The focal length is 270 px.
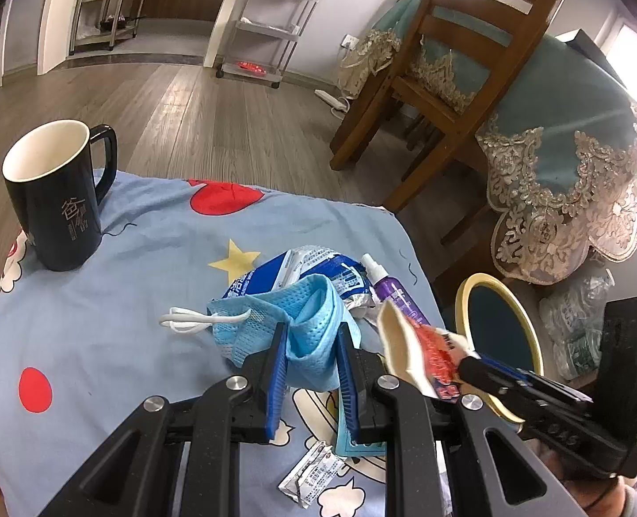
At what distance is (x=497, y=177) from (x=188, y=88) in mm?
1181

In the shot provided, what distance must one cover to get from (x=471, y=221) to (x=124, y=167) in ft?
3.523

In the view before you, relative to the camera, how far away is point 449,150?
1.734ft

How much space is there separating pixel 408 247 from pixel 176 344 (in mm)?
331

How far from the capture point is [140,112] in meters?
0.704

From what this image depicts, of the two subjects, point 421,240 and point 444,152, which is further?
point 421,240

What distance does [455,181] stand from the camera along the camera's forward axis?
1464 millimetres

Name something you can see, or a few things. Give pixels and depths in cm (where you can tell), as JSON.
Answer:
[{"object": "torn blue-and-white packet", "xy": [311, 269]}, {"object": "crumpled light-blue face mask", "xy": [268, 313], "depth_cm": 12.6}, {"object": "black mug", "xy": [55, 198]}, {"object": "blue cartoon cloth", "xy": [94, 309], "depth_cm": 16.6}, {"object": "wooden chair", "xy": [427, 88], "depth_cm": 59.9}, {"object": "small foil sachet", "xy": [311, 472], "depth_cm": 16.3}]

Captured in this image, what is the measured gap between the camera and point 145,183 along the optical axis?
0.242 metres

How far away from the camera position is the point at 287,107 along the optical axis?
1110 millimetres

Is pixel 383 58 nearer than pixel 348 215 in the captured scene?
No

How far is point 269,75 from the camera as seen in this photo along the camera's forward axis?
1184 mm

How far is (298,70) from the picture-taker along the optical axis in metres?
1.352

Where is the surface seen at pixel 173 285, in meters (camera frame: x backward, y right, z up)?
(-0.215, -0.128, -0.023)

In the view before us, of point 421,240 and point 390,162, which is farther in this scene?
point 390,162

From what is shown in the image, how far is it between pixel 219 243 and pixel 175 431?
21.7cm

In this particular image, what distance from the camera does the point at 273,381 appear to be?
0.255 feet

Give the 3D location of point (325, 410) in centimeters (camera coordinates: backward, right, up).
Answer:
(-20.8, 0.7, -13.1)
